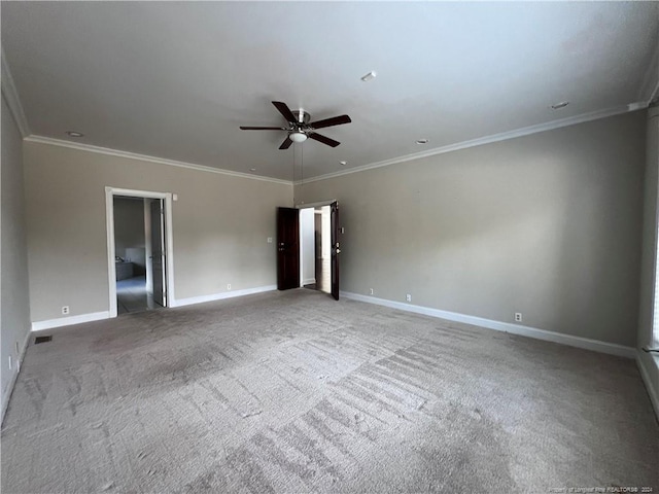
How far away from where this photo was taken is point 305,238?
7.59 metres

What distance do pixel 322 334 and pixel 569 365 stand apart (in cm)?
269

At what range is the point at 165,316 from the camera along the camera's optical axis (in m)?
4.62

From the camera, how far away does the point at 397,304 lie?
508 cm

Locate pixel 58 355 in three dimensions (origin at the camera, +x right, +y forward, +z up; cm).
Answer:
(-299, 309, -120)

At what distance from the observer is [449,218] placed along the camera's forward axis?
4391 millimetres

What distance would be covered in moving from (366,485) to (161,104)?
3.63 m

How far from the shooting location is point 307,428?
1933mm

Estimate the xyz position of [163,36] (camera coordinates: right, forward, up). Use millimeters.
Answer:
(-1132, 1908, 1434)

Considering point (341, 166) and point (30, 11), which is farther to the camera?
point (341, 166)

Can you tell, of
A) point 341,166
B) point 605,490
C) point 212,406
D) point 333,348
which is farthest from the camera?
point 341,166

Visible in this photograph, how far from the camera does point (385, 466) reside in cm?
162

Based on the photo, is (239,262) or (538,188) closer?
(538,188)

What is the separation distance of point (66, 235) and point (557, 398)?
6.17 metres

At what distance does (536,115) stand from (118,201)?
10.4 meters

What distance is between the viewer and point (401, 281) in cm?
504

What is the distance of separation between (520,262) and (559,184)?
105 cm

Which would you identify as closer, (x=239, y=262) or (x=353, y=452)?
(x=353, y=452)

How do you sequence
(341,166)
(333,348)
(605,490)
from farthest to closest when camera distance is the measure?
(341,166), (333,348), (605,490)

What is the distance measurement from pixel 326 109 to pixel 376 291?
3504 millimetres

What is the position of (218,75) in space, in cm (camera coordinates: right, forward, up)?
(-94, 237, 145)

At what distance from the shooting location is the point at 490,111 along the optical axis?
123 inches

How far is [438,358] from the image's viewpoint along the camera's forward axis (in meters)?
3.03
